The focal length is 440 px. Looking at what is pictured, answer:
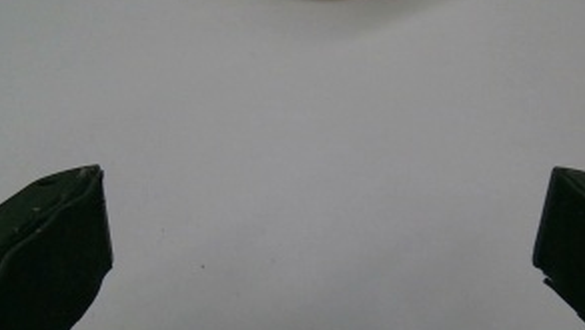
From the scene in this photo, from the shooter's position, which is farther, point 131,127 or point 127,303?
point 131,127

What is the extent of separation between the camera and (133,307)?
0.476ft

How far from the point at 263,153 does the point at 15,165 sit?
0.115 metres

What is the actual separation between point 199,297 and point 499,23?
0.241 metres

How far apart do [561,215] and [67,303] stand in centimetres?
9.3

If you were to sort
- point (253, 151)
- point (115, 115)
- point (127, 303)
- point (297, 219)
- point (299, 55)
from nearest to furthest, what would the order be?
point (127, 303)
point (297, 219)
point (253, 151)
point (115, 115)
point (299, 55)

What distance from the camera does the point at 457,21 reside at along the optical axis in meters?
0.273

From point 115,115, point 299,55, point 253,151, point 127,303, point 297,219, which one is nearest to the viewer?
point 127,303

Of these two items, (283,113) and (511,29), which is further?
(511,29)

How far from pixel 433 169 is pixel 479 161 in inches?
0.84

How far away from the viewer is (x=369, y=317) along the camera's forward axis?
0.141 m

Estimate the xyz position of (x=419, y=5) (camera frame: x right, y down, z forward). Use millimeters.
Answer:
(84, -105, 288)

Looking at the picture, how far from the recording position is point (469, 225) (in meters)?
0.165

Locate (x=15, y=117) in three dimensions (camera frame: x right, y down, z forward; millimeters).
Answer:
(-144, -25, 224)

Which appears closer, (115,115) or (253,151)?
(253,151)

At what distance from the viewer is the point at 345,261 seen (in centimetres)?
15.6

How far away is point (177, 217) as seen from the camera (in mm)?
171

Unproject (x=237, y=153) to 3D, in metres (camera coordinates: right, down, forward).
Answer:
(-0.025, -0.005, 0.196)

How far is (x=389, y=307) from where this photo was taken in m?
0.143

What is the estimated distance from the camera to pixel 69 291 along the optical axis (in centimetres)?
7.5

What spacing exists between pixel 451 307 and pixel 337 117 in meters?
0.103

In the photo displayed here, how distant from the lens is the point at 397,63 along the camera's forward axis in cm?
24.3

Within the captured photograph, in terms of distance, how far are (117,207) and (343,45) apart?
0.156 meters
